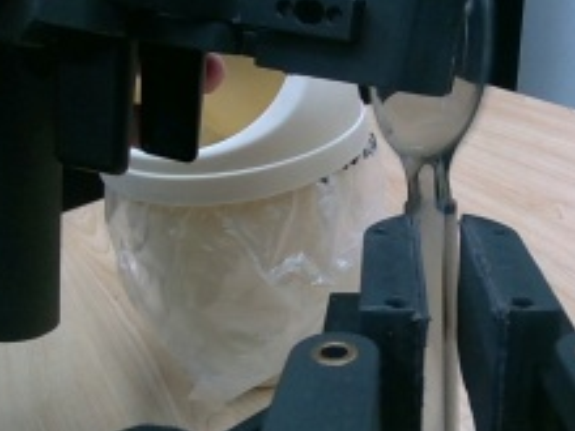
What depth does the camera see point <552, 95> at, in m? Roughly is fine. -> About 1.77 m
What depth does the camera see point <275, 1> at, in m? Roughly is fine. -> About 0.12 m
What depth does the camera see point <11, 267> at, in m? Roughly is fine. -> About 0.19 m
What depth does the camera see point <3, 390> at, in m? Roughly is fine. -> About 0.37 m
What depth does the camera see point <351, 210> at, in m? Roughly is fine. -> About 0.28 m
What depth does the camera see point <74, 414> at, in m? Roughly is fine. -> About 0.34 m
